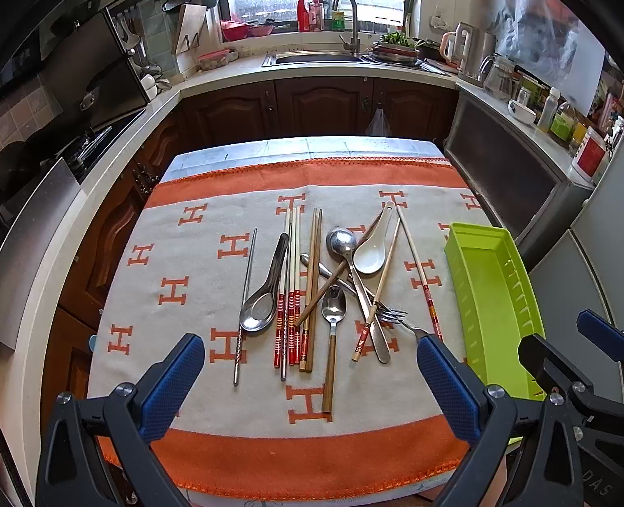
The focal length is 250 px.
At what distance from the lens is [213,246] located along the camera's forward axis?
1.180 ft

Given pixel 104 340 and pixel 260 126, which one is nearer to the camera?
pixel 104 340

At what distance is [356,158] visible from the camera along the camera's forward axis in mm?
492

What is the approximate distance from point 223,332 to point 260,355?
5.4 cm

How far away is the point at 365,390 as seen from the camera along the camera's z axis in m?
0.237

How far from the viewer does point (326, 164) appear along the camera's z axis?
18.68 inches

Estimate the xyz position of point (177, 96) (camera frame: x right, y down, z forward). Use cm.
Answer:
(-46.4, -55.8, 67.1)

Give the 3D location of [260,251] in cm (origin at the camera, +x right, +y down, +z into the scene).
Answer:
(-7.2, -0.4, 35.2)

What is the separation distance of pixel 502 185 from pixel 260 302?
0.833 m

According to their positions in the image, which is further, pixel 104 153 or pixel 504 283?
pixel 104 153

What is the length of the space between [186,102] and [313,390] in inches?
38.43

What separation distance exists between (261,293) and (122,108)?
911 millimetres

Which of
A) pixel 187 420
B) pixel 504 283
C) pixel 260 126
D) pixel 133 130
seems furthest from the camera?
pixel 260 126

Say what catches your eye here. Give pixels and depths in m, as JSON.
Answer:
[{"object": "fork", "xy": [386, 311], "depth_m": 0.289}, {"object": "table", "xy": [244, 153], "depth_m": 0.524}, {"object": "beige cloth", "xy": [194, 299], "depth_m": 0.307}]

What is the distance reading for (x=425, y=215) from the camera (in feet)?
1.285

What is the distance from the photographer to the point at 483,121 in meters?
0.666

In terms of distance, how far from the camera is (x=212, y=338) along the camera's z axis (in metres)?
0.275

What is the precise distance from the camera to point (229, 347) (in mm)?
269
